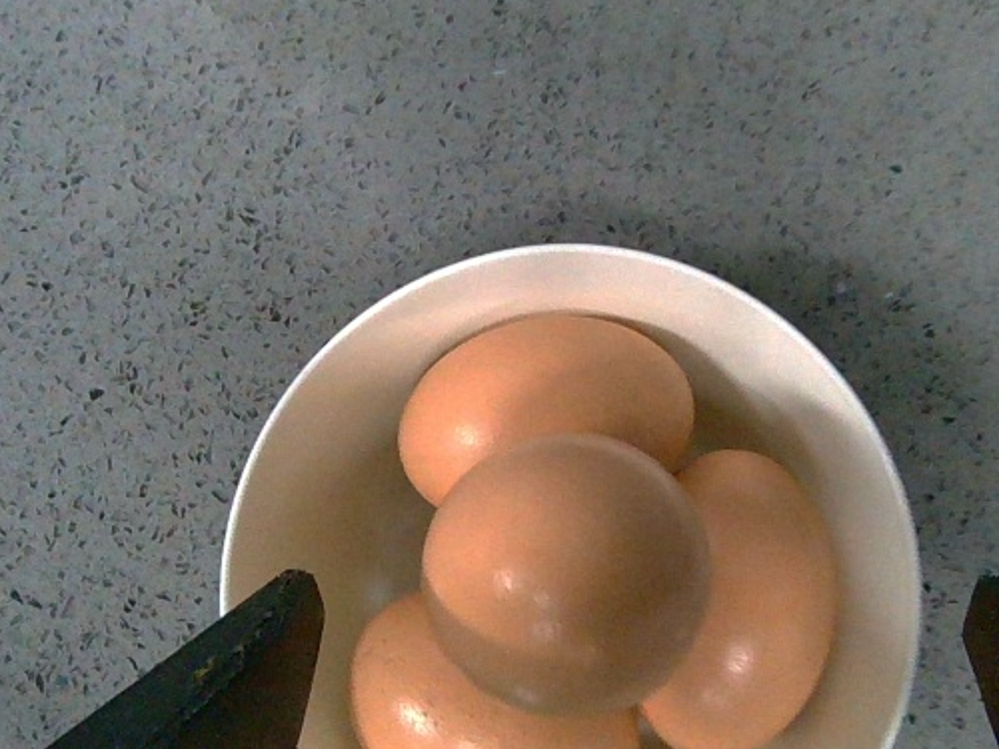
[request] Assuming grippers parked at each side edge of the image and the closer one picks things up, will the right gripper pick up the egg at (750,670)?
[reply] yes
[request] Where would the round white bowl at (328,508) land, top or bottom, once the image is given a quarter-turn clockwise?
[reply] top
